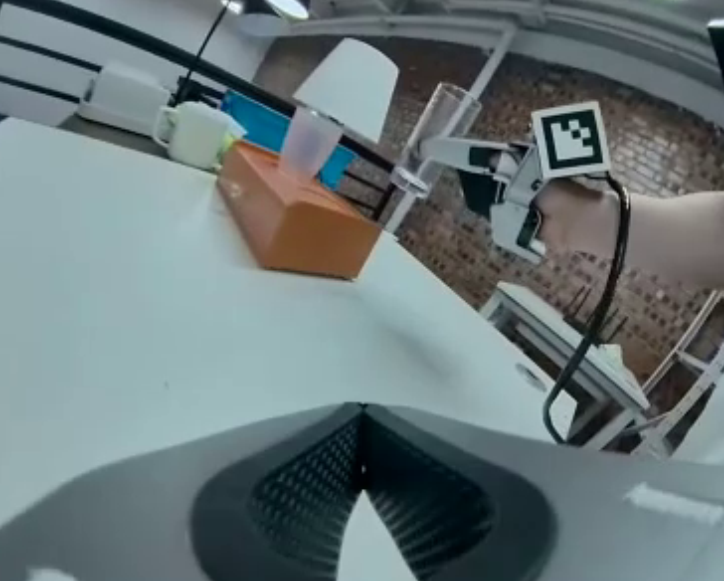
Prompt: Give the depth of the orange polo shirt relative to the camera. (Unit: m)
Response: I don't see an orange polo shirt.

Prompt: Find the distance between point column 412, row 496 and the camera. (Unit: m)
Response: 0.081 metres.

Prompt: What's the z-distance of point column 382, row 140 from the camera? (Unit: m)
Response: 2.888 metres.

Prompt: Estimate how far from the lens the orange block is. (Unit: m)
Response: 0.306 metres.

